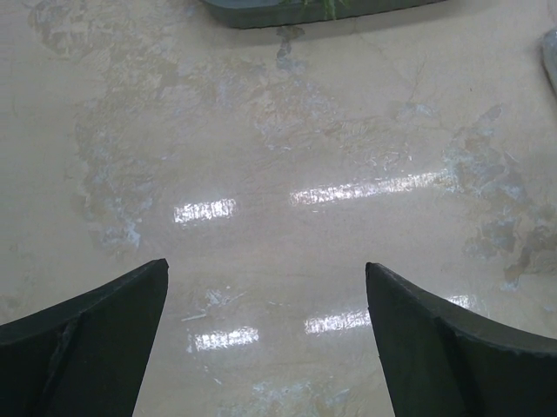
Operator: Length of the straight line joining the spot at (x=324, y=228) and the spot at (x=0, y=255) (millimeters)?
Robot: roughly 341 mm
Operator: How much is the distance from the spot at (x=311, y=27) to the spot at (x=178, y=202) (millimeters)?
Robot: roughly 244 mm
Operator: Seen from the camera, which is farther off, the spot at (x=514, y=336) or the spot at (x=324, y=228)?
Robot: the spot at (x=324, y=228)
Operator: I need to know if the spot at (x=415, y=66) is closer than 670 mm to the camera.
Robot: yes
